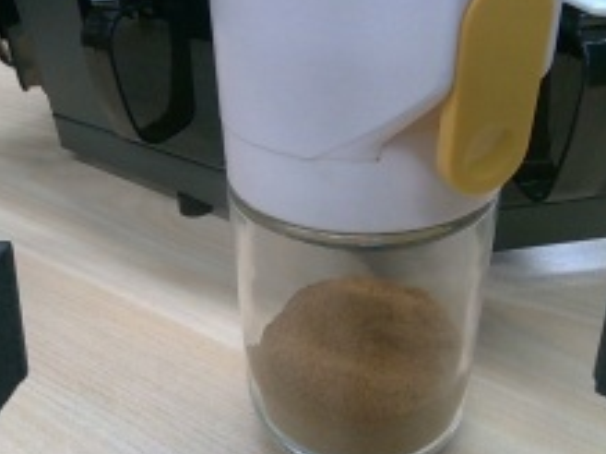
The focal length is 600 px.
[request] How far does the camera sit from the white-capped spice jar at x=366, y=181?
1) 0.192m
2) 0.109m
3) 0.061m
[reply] 2
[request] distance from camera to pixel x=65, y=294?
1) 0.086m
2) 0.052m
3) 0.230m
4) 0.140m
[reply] 3
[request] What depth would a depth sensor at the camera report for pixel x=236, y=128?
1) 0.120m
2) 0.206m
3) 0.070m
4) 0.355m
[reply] 1
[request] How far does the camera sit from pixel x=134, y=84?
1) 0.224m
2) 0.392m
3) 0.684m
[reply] 1
